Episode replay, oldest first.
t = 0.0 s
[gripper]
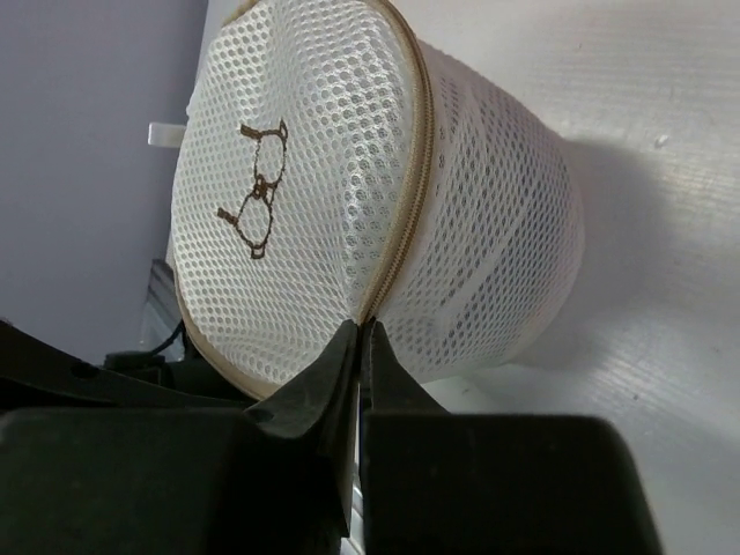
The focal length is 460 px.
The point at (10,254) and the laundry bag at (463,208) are 0.682 metres apart.
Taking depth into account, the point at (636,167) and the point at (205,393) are 0.435 metres apart.
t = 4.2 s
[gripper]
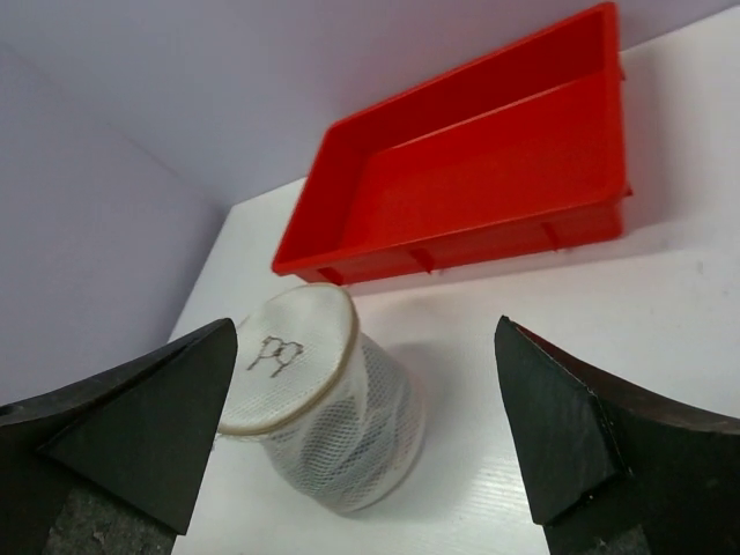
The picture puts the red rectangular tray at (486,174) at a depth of 0.570 metres.
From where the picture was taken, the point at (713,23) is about 0.491 metres away.
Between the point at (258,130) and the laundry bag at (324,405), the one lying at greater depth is the point at (258,130).
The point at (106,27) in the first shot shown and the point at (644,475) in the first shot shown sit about 0.730 metres from each other.
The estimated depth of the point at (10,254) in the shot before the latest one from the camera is 0.596 metres.
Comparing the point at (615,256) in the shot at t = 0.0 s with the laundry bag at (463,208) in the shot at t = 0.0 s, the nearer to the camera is the laundry bag at (463,208) in the shot at t = 0.0 s.
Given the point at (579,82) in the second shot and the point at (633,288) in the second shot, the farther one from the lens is the point at (579,82) in the second shot.
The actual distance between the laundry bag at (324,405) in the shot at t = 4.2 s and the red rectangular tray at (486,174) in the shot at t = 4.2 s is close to 0.363 metres.
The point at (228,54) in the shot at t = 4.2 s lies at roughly 0.688 metres from the camera.
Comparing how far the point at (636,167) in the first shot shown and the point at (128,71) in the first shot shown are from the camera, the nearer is the point at (636,167) in the first shot shown.
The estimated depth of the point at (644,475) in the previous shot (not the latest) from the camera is 0.215 metres.
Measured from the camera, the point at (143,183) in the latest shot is 0.916 metres away.
